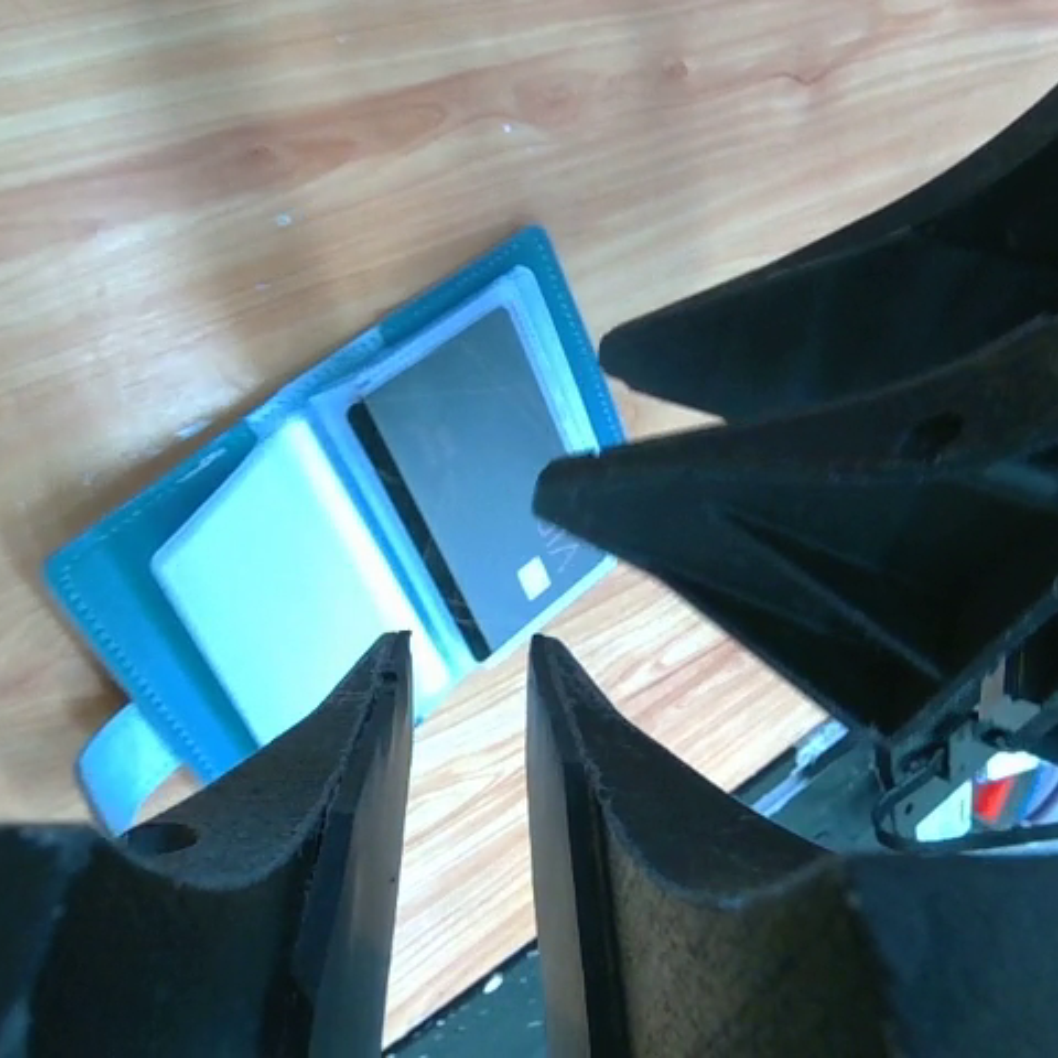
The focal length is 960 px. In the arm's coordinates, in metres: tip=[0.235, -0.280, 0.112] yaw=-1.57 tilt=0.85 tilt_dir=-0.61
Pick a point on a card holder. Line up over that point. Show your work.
Card holder: at (281, 472)
Where the gripper would land: (255, 535)
Offset right in the image ≈ 0.007 m
Offset up in the image ≈ 0.014 m
Image right, in the arm's axes = (cos(yaw), sin(yaw)) = (cos(-1.57), sin(-1.57)) = (0.001, -1.000)
Image up, in the arm's axes = (-sin(yaw), cos(yaw)) = (1.000, 0.001)
Move = offset right · image right + offset up · image up = 0.007 · (0.001, -1.000) + 0.014 · (1.000, 0.001) = (0.014, -0.007) m
New position = tip + move = (0.235, -0.280) + (0.014, -0.007) = (0.249, -0.287) m
Length of the move = √(0.014² + (-0.007)²) = 0.016 m
Lined up already (within 0.02 m)? 0.016 < 0.02, so yes
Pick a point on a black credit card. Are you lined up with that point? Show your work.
Black credit card: at (455, 428)
Where the gripper would land: (255, 535)
Offset right in the image ≈ 0.056 m
Offset up in the image ≈ 0.022 m
Image right, in the arm's axes = (cos(yaw), sin(yaw)) = (cos(-1.57), sin(-1.57)) = (0.001, -1.000)
Image up, in the arm's axes = (-sin(yaw), cos(yaw)) = (1.000, 0.001)
Move = offset right · image right + offset up · image up = 0.056 · (0.001, -1.000) + 0.022 · (1.000, 0.001) = (0.022, -0.056) m
New position = tip + move = (0.235, -0.280) + (0.022, -0.056) = (0.257, -0.336) m
Length of the move = √(0.022² + (-0.056)²) = 0.060 m
Lined up (within 0.02 m)? 0.060 ≥ 0.02, so no
